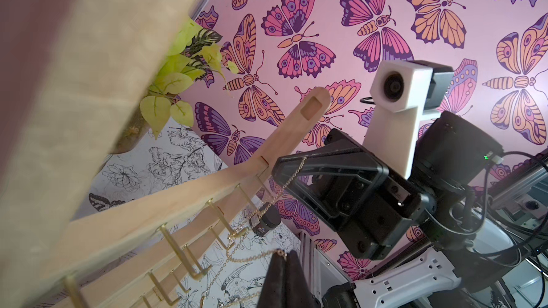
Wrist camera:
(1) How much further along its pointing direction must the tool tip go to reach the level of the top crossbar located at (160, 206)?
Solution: Estimated 0.021 metres.
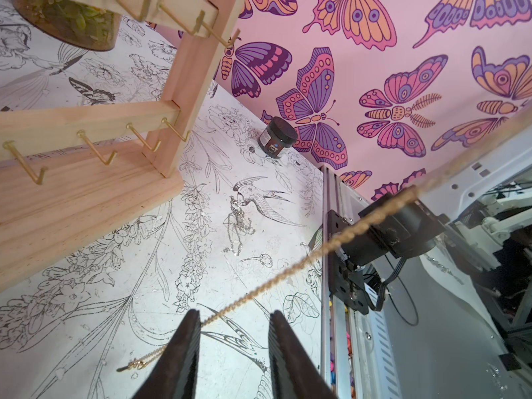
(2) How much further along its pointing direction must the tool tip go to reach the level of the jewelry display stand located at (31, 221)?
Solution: Estimated 0.086 metres.
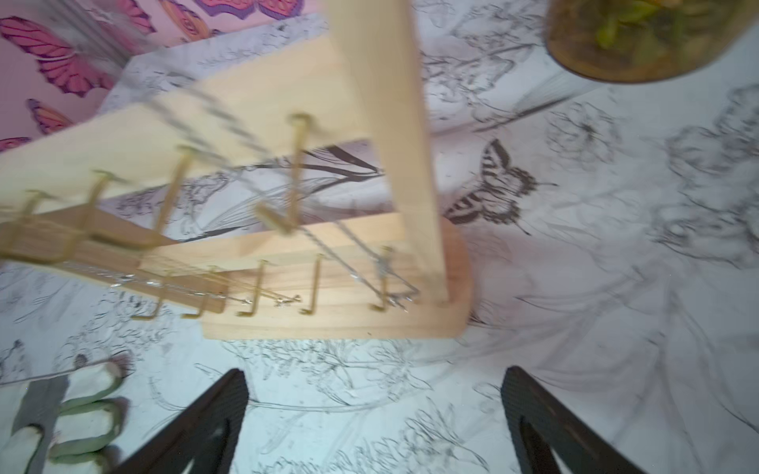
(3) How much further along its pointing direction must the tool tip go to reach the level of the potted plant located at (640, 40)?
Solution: Estimated 0.176 metres.
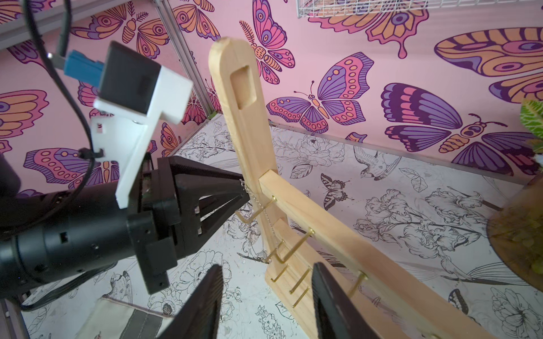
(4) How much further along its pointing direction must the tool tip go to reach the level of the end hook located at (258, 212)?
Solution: Estimated 0.088 metres.
